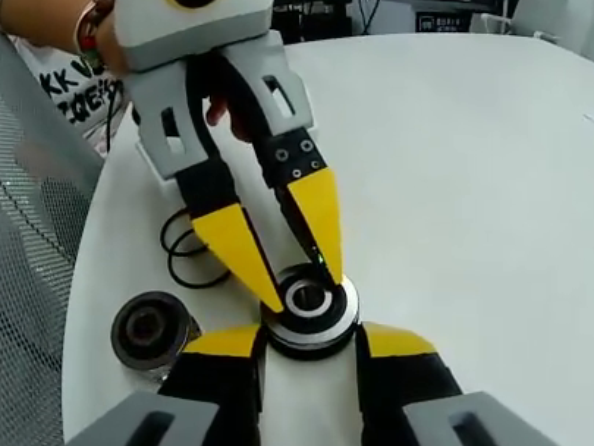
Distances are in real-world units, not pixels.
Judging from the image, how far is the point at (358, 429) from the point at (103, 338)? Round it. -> About 13 cm
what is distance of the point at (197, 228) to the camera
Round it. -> About 12 cm
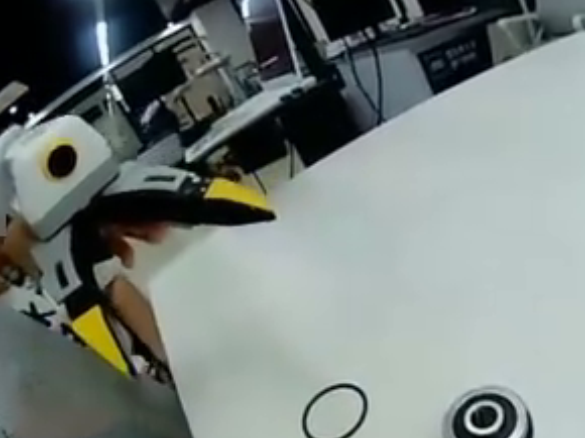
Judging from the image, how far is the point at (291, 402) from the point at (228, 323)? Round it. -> About 14 cm
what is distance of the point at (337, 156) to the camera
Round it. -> About 67 cm
